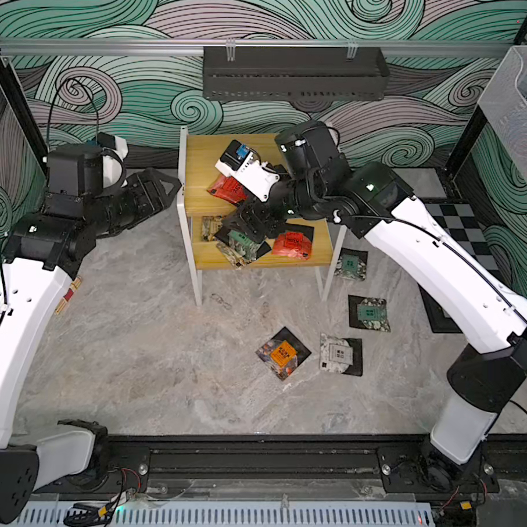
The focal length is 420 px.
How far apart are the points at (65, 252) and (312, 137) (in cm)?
31.7
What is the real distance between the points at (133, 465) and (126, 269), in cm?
42.1
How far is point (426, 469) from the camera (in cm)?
72.3
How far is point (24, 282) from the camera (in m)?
0.45
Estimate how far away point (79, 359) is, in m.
0.88
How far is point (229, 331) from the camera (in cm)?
92.7
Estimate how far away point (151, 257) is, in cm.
105.1
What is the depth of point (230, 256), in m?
0.85
